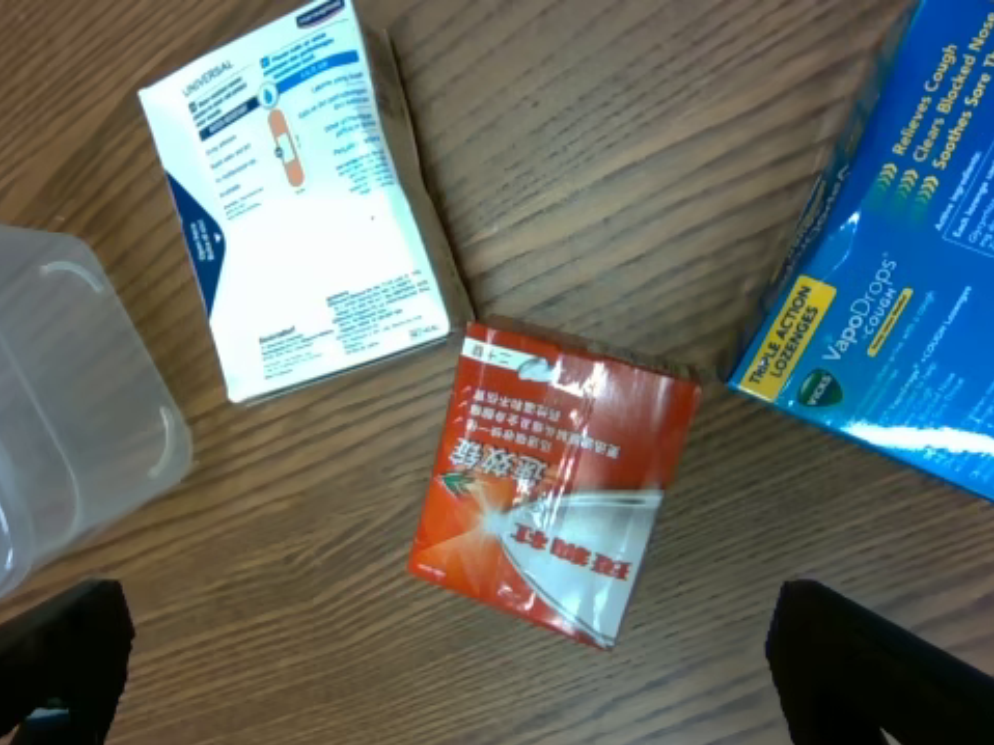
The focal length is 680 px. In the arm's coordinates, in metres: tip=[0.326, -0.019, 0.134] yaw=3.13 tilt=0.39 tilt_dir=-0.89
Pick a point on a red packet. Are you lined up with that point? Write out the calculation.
Red packet: at (567, 422)
Spot straight below the gripper: (536, 438)
Gap right in the picture ≈ 0.010 m
Gap up in the picture ≈ 0.006 m
Picture right, in the arm's axes = (cos(yaw), sin(yaw)) = (cos(3.13), sin(3.13)) = (-1.000, 0.012)
Picture up, in the arm's axes = (-sin(yaw), cos(yaw)) = (-0.012, -1.000)
Move = gap right × picture right + gap up × picture up = 0.010 × (-1.000, 0.012) + 0.006 × (-0.012, -1.000) = (-0.010, -0.006) m
Goal = tip + move = (0.326, -0.019) + (-0.010, -0.006) = (0.316, -0.025) m
Length of the move = √((-0.010)² + (-0.006)²) = 0.012 m
Lined up (within 0.02 m)? 0.012 < 0.02, so yes
